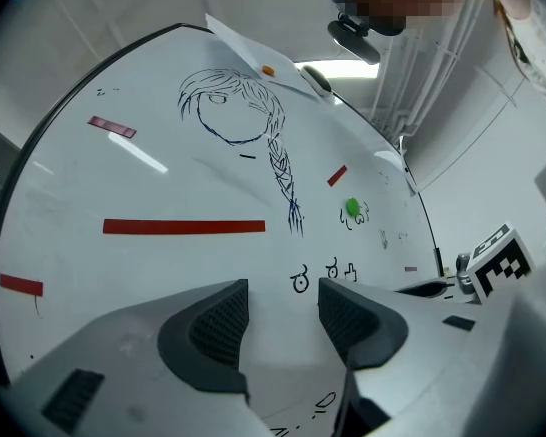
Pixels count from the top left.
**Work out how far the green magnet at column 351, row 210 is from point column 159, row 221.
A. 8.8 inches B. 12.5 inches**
A

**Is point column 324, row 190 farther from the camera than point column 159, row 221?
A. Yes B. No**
A

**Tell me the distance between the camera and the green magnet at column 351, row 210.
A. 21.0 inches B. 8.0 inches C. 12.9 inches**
B

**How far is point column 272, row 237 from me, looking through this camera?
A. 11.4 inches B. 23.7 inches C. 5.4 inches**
C

